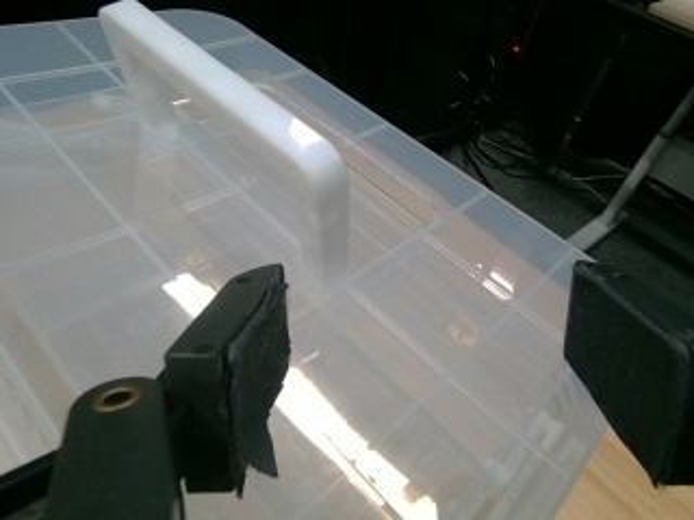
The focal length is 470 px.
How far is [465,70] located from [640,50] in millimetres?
599

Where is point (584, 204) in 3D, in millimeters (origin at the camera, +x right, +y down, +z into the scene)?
(884, -206, 1676)

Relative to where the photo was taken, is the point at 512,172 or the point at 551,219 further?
the point at 512,172

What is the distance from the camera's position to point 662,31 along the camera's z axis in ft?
2.737

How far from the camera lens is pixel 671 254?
153.5 centimetres

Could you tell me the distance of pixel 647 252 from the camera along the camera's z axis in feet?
5.001

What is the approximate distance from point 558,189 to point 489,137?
36.5 centimetres

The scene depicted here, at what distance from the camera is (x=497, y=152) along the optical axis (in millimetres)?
1833

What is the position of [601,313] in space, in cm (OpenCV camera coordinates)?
(4.8, 1.0, 8.5)

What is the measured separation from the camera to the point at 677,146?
1317 millimetres

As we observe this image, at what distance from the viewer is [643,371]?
0.073m

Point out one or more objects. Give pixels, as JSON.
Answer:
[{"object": "lid", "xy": [94, 248]}]

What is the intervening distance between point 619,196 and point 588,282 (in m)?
1.651

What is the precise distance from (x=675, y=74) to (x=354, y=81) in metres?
1.092

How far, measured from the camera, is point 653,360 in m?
0.070

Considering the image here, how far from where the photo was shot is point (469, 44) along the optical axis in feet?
5.119

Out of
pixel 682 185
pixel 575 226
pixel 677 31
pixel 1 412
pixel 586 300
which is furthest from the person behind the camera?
pixel 575 226
